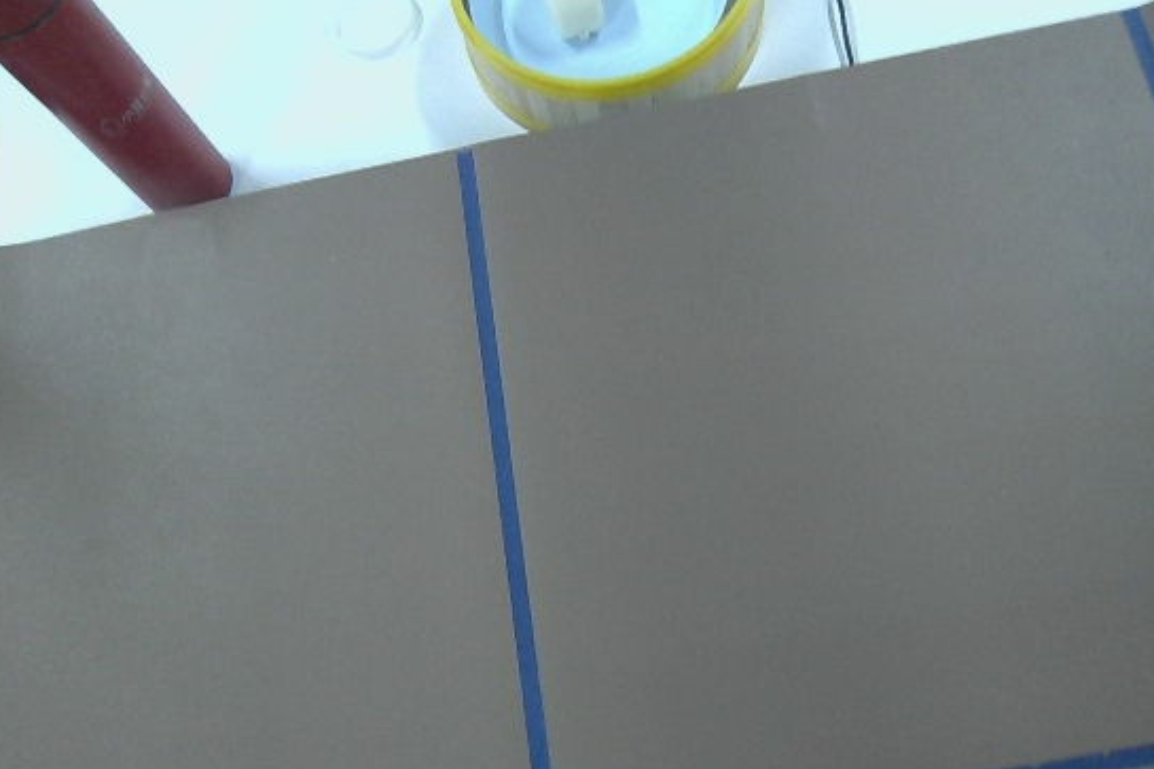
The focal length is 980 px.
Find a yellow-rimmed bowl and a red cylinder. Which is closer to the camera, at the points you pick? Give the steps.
Yellow-rimmed bowl: at (608, 24), depth ≈ 59.4 cm
Red cylinder: at (89, 87), depth ≈ 50.4 cm
Depths: 50.4 < 59.4
Closer: red cylinder
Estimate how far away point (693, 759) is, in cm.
46.5
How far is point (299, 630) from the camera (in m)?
0.496
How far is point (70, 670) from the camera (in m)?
0.499
